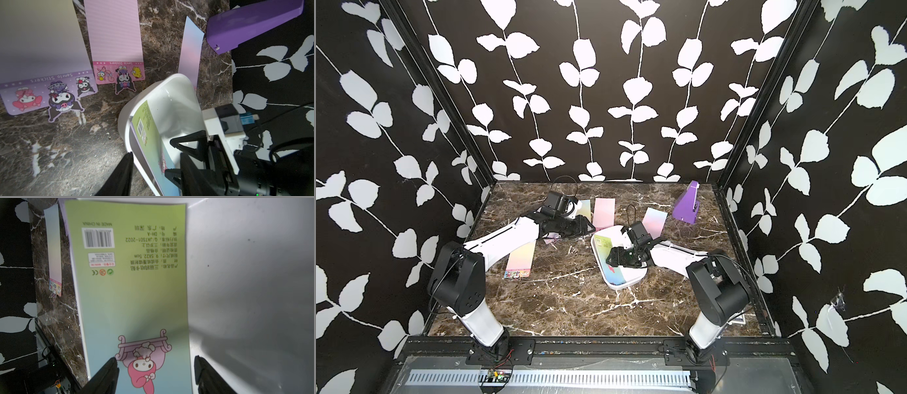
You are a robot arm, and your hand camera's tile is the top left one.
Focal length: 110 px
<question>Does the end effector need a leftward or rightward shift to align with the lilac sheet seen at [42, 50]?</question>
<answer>left</answer>
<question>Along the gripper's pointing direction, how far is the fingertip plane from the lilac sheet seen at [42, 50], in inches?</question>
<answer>3.3</answer>
